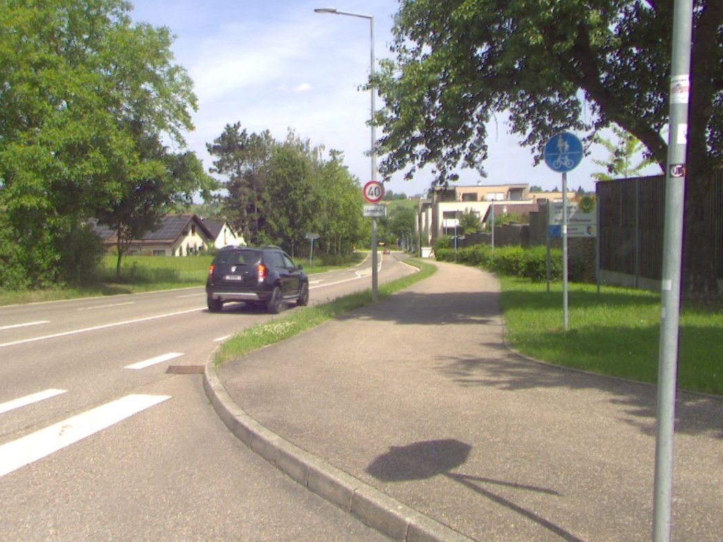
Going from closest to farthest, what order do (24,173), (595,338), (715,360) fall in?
(715,360) < (595,338) < (24,173)

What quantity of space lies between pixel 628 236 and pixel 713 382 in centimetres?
1868

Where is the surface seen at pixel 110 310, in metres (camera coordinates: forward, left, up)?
(16.45, 6.38, -0.98)

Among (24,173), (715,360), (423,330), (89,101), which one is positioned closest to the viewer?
(715,360)

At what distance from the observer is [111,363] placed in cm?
877

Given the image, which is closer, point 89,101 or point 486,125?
point 486,125

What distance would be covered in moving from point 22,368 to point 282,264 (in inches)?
381

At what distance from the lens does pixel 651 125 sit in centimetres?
1256

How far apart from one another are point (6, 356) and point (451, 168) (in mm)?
8351

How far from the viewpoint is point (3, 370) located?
26.3 feet

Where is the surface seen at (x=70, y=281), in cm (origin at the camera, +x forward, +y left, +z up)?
(2282, 1035, -38)

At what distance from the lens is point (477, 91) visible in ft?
38.2

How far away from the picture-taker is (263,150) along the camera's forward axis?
235 ft

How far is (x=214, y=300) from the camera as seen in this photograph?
16.2 m

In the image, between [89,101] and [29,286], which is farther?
[89,101]

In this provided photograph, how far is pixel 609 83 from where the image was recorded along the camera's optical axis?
558 inches

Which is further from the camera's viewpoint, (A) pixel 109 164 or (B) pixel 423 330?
(A) pixel 109 164

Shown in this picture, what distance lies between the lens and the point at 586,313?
1243 cm

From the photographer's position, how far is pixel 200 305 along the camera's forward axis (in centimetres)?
1865

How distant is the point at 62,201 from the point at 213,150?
47012 millimetres

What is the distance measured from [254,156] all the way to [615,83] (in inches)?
2219

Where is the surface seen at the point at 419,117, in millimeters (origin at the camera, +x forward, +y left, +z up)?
(11922, -975, 2576)

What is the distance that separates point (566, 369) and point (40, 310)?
13.7 metres
